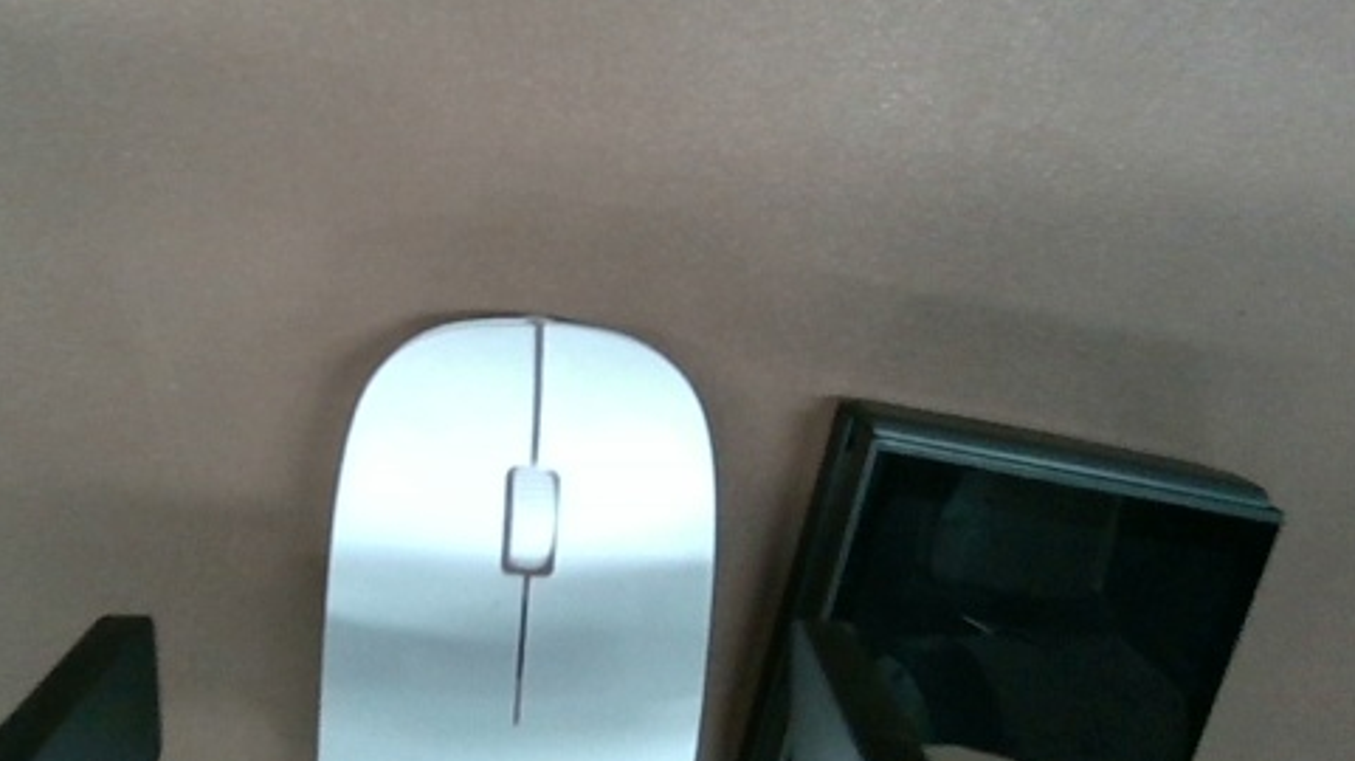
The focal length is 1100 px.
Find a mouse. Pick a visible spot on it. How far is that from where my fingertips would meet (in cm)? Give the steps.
Where the fingertips would meet: pixel (475, 687), depth ≈ 16.4 cm
Mouse: pixel (525, 494), depth ≈ 15.5 cm
Ahead = object depth - fingertip depth = 15.5 - 16.4 = -0.9 cm
Right of the fingertips ≈ 0.8 cm
Down from the fingertips ≈ -3.1 cm
Straight-line distance = √(ahead² + right² + down²) = √((-0.9)² + 0.8² + (-3.1)²) = 3.3 cm
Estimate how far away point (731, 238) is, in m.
0.172
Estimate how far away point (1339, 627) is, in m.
0.194
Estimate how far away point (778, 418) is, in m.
0.178
